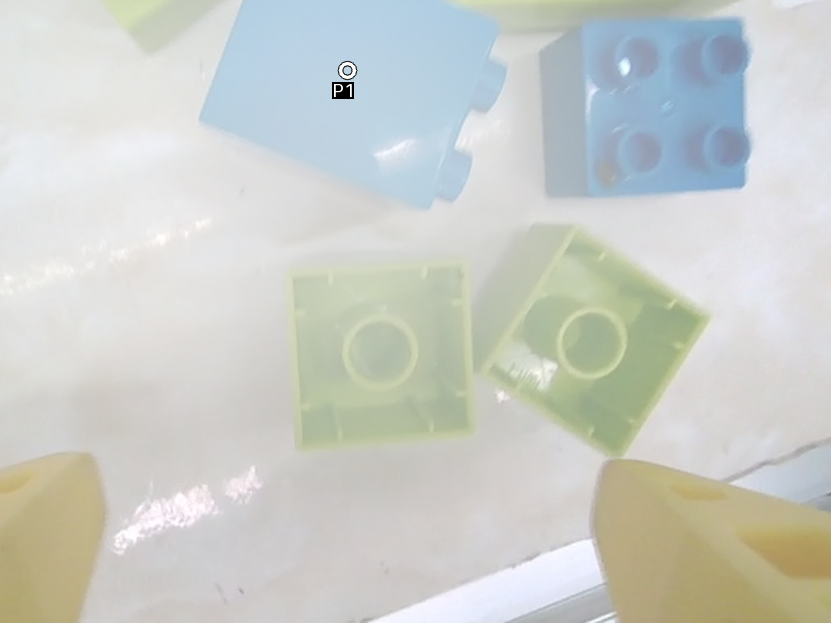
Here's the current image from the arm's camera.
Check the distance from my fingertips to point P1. 6.3 centimeters
